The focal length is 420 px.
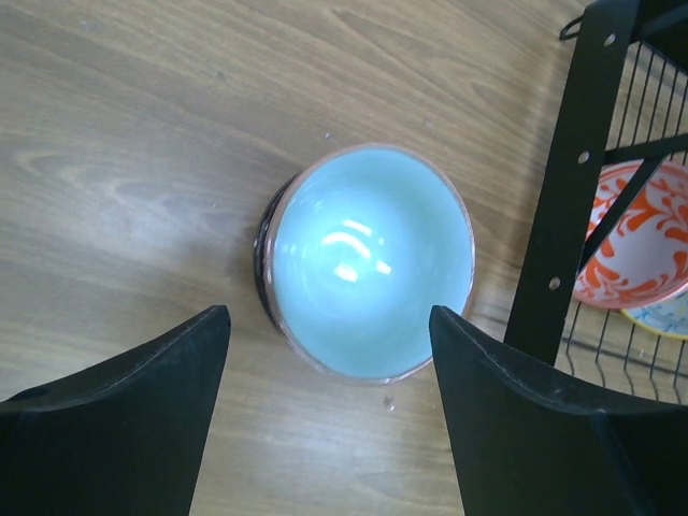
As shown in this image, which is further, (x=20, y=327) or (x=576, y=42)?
(x=576, y=42)

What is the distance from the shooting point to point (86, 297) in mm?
244

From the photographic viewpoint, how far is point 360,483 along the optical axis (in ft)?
1.006

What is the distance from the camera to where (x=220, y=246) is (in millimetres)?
270

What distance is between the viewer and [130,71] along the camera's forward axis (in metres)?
0.250

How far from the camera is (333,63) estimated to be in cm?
29.4

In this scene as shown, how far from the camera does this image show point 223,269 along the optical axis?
0.271m

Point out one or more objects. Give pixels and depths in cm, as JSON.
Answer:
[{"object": "mint-green bowl", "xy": [371, 263], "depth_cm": 24.0}]

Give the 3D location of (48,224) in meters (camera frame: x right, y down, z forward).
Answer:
(-0.169, -0.022, 0.237)

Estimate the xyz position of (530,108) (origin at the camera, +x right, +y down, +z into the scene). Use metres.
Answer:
(0.157, -0.132, 0.357)

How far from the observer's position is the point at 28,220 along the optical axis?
0.765 ft

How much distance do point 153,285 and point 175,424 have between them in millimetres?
172

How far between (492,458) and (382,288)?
15.8 cm

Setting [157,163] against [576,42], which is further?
[576,42]

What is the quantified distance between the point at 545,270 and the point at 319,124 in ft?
0.629

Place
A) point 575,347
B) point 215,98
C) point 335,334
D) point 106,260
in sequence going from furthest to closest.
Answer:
point 575,347 → point 215,98 → point 106,260 → point 335,334

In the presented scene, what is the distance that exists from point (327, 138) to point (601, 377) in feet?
1.095

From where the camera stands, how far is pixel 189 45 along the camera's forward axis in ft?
0.857
